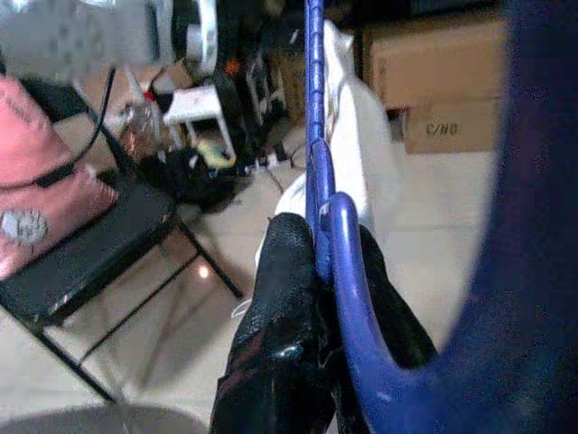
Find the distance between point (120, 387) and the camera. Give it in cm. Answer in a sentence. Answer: The distance between the camera and point (120, 387) comes out to 96.2cm.
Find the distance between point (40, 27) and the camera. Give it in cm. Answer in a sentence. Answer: The distance between the camera and point (40, 27) comes out to 22.3cm.
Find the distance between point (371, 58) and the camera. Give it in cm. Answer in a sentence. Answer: The distance between the camera and point (371, 58) comes out to 115.4cm.
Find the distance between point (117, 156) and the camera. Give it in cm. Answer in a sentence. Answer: The distance between the camera and point (117, 156) comes out to 97.2cm.
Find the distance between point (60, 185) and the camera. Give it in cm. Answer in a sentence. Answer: The distance between the camera and point (60, 185) comes out to 82.2cm.
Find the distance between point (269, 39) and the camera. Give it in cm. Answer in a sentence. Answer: The distance between the camera and point (269, 39) comes out to 26.4cm.
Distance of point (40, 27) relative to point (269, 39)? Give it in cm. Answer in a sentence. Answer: The Euclidean distance from point (269, 39) to point (40, 27) measures 14.5cm.
